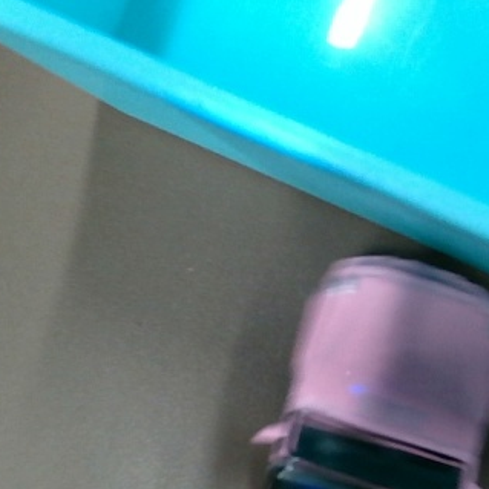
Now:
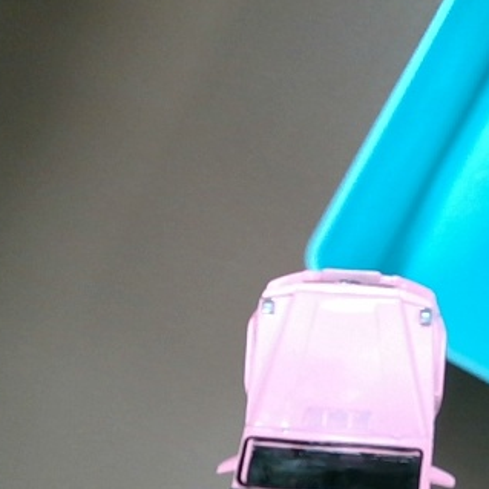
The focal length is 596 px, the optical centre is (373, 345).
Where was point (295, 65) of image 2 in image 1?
out of view
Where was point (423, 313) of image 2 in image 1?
moved
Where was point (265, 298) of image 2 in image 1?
moved
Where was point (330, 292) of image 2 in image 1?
moved
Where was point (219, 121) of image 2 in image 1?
out of view
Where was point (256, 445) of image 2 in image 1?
moved
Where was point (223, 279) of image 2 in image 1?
out of view
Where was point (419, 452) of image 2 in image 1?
moved
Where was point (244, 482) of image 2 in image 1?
moved
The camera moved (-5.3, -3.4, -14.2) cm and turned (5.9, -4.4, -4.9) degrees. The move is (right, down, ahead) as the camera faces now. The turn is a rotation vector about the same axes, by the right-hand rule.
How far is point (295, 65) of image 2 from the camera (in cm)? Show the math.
Match in image 1: out of view, so can't triangulate
Depth ≈ 33.2 cm
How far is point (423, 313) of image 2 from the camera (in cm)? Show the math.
Match in image 1: it moved, so can't triangulate
Depth ≈ 15.3 cm
